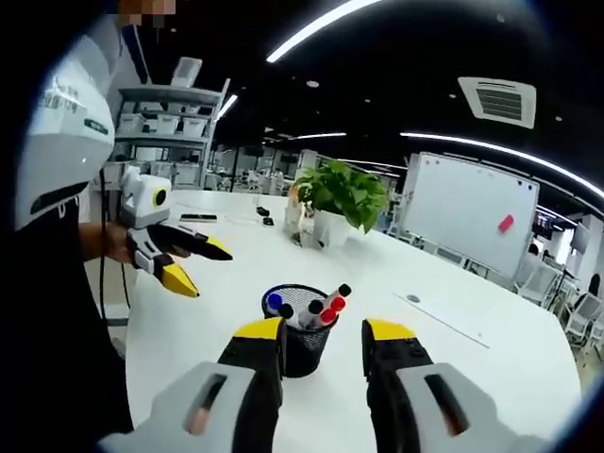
What's the depth of pixel (268, 188) in this frame, in m? Reply in plain English.
In camera coordinates, pixel (268, 188) has a depth of 5.140 metres.
the depth at pixel (176, 343), in m? Reply in plain English.
The image puts pixel (176, 343) at a depth of 0.203 metres.
From pixel (176, 343), how far is pixel (268, 188), in m? Reply in plain English.
The straight-line distance between pixel (176, 343) and pixel (268, 188) is 5.212 metres.
depth of pixel (279, 302)
Answer in m. Reply in plain English.
The z-distance from the camera to pixel (279, 302) is 0.185 metres.
What distance is pixel (327, 379) from the camera at, in m? Reply in plain English.
The estimated depth of pixel (327, 379) from the camera is 0.214 metres.
For this image, determine the depth of pixel (349, 154). Answer in m. Reply in plain English.
Pixel (349, 154) sits 4.999 metres from the camera.
What depth would a depth sensor at the camera report for pixel (478, 239), in m? Reply in plain English.
From the viewpoint of this photo, pixel (478, 239) is 0.954 metres away.
Tell me the distance from the viewpoint to pixel (333, 322). Answer in m. Reply in plain English.
Seen from the camera, pixel (333, 322) lies at a depth of 0.200 metres.
